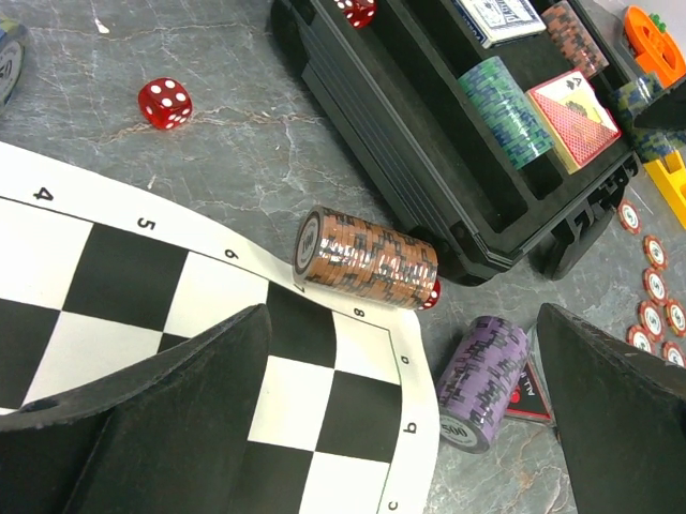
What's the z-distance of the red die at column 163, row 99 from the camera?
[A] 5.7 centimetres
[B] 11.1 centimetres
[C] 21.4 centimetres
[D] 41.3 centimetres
C
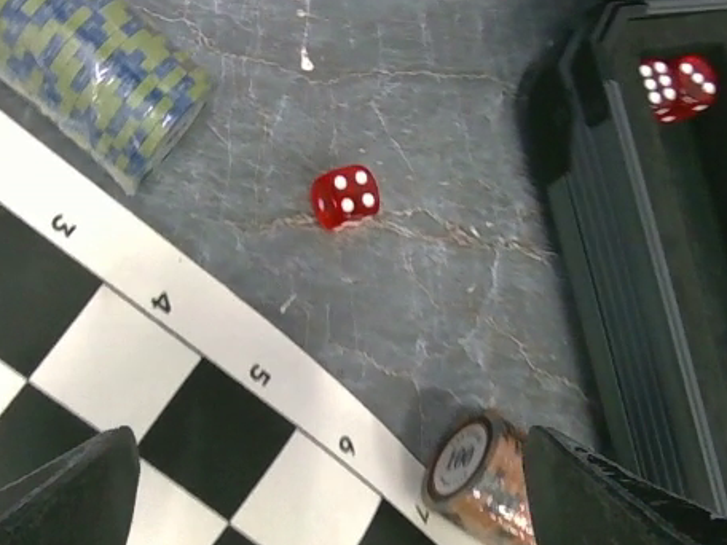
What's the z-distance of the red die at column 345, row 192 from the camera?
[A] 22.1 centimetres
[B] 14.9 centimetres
A
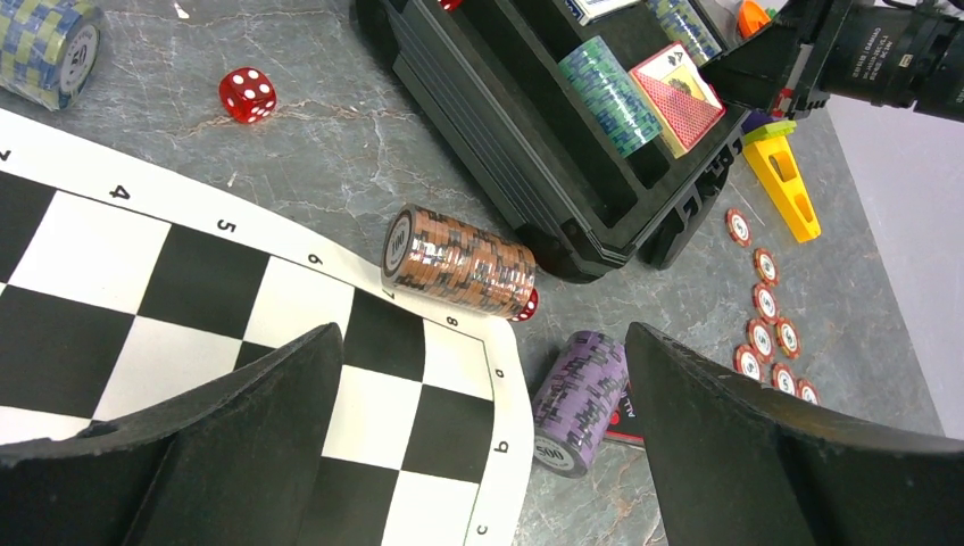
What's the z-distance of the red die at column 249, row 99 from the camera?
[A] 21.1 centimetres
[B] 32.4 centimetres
A
